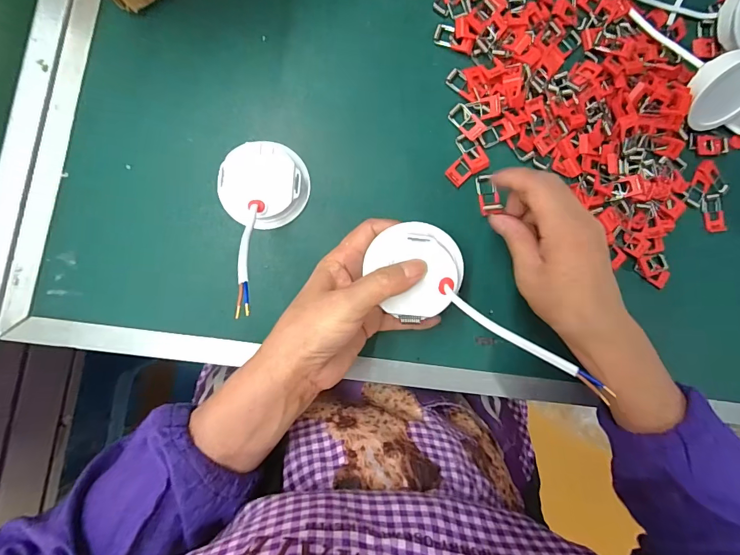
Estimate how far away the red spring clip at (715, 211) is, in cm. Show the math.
Opposite edges: (710, 195), (716, 233)
True size ≈ 3.7 cm
Size in pixels = √((716 − 710)² + (233 − 195)²) = 38 px
Focal length ≈ 400 px
Depth = focal length × true size ÷ size in pixels = 400 × 3.7 ÷ 38 = 38.9 cm
